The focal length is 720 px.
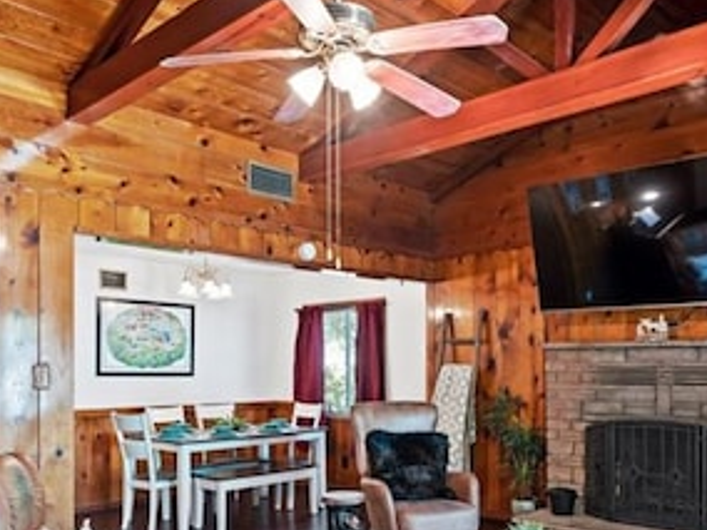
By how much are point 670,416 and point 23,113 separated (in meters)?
4.49

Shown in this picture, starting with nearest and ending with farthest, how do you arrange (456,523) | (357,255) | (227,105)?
(456,523) < (227,105) < (357,255)

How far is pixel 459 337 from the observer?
6.46 m

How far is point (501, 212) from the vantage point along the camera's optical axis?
6.20 metres

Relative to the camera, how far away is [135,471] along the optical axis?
658 cm

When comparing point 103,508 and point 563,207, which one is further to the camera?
point 103,508

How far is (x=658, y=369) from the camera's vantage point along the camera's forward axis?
4951mm

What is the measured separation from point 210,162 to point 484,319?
275cm

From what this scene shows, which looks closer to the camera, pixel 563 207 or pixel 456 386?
pixel 563 207

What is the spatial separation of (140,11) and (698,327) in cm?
406

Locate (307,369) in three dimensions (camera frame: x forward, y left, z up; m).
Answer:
(8.42, 0.54, -1.27)

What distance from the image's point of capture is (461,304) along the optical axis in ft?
21.2

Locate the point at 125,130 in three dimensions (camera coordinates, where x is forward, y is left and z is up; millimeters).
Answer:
(4562, 1394, 794)

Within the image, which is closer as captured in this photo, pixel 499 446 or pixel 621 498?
pixel 621 498

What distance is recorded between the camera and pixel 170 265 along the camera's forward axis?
7900 millimetres

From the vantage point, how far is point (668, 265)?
4787mm

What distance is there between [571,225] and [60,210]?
340 cm

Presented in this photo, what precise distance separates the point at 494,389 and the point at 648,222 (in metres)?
2.02

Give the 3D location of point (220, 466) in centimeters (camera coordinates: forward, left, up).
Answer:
(595, 113, -174)

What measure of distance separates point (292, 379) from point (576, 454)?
426 centimetres

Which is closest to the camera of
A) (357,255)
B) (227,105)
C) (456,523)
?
(456,523)

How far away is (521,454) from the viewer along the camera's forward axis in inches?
224

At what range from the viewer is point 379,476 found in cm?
463
